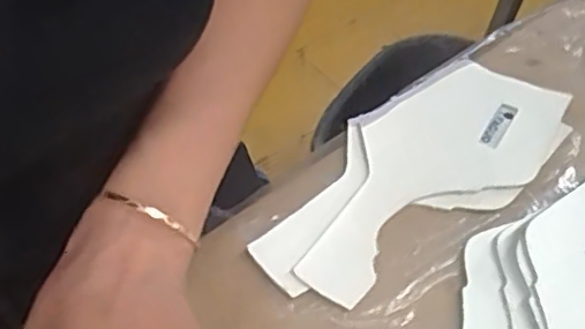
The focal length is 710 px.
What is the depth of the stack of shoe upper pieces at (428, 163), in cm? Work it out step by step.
Opposite edges: (279, 287), (566, 93)
Physical span: about 18.8 cm
Apparent span = sqrt((566 - 279)^2 + (287 - 93)^2) = 346 px
Distance = focal length * physical span / apparent span = 710 * 18.8 / 346 = 38.6 cm
